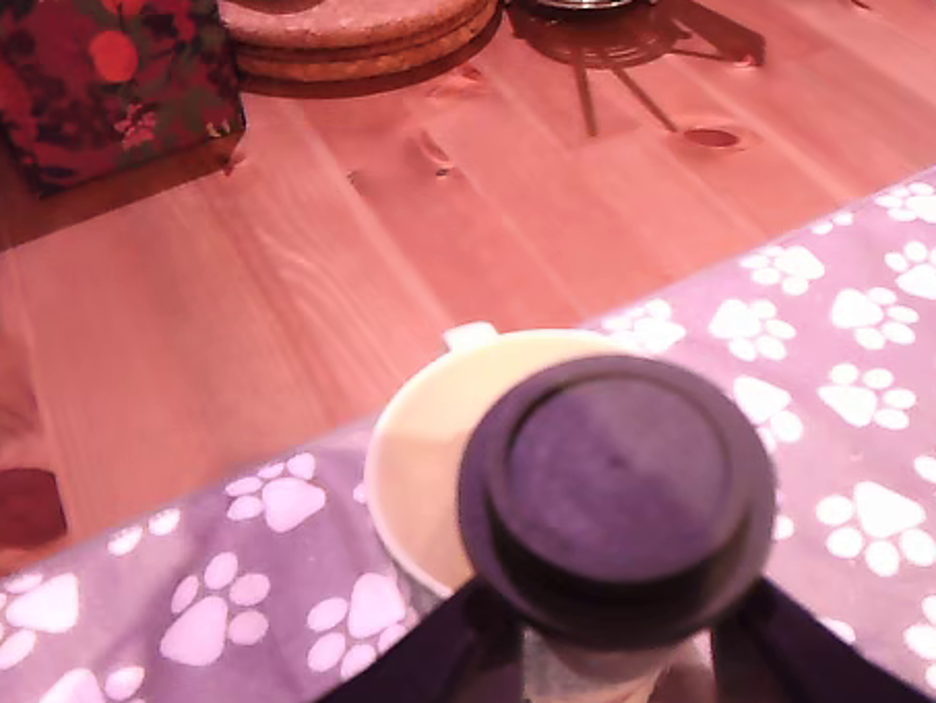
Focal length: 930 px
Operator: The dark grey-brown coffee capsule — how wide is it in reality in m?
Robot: 0.03 meters
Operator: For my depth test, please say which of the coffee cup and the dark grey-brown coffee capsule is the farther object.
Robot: the coffee cup
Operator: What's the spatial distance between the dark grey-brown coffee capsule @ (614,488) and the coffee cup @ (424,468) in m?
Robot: 0.13 meters
